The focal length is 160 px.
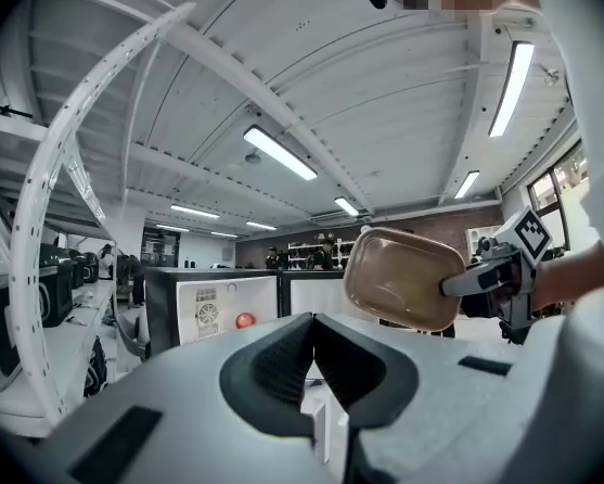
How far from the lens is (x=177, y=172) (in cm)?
221.7

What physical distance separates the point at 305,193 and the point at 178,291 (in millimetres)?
3621

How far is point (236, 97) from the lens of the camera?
1276 millimetres

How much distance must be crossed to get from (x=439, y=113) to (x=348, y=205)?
2458 mm

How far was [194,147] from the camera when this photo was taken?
1955 mm

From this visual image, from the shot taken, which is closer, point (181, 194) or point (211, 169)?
point (211, 169)

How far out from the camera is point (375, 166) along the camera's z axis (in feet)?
8.305

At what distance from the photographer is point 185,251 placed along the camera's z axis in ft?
15.105

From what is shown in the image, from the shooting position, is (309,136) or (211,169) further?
(211,169)

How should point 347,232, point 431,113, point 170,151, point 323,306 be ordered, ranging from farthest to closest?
1. point 347,232
2. point 170,151
3. point 431,113
4. point 323,306

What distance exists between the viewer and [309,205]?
4.517 m

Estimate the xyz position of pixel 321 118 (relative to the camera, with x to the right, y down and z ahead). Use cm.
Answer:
(21.7, -143.5, 161.7)

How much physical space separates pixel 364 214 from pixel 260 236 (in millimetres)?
3373

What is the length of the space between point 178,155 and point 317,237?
4038 mm

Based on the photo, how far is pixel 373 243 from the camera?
228 millimetres

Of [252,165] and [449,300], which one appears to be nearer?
[449,300]

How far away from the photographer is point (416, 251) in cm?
20.3

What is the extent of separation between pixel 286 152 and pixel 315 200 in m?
2.422

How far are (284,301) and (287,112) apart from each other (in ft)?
5.925

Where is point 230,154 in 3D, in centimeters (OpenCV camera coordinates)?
(-111.2, -133.3, 222.6)

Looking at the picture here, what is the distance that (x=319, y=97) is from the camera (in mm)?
1326

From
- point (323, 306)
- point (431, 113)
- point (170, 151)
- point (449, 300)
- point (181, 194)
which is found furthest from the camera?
point (181, 194)

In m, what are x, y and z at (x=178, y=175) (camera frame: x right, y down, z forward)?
(-2.352, -1.236, 2.558)
